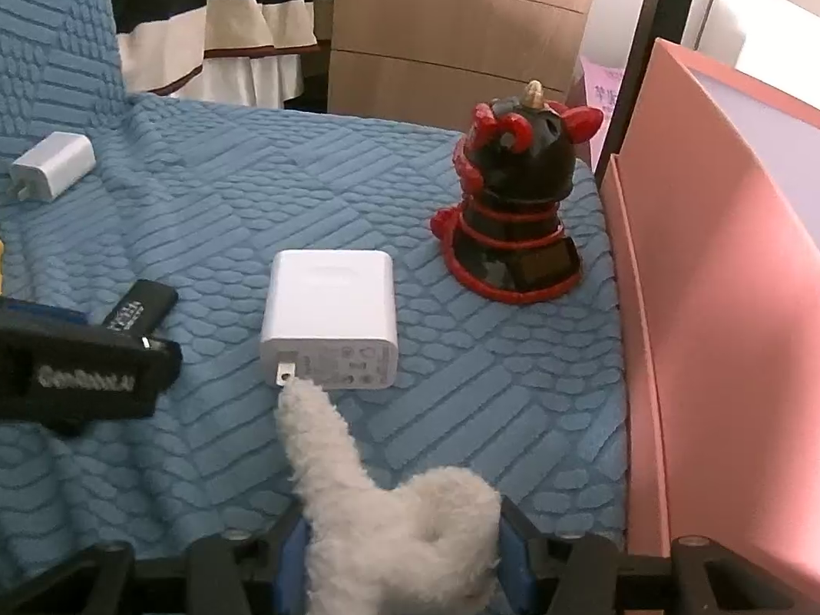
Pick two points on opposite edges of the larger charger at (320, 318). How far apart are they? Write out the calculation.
Real size ≈ 5.0 cm
Endpoints: (263, 318), (396, 320)
Size in the image = √((396 - 263)² + (320 - 318)²) = 133 px
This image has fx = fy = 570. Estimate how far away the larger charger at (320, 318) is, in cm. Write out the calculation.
Depth = focal length × real size / size in the image = 570 × 5.0 / 133 = 21.4 cm
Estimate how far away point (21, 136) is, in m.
0.293
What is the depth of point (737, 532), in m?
0.120
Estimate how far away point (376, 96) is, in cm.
91.3
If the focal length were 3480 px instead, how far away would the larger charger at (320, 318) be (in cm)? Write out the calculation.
Depth = focal length × real size / size in the image = 3480 × 5.0 / 133 = 130.8 cm
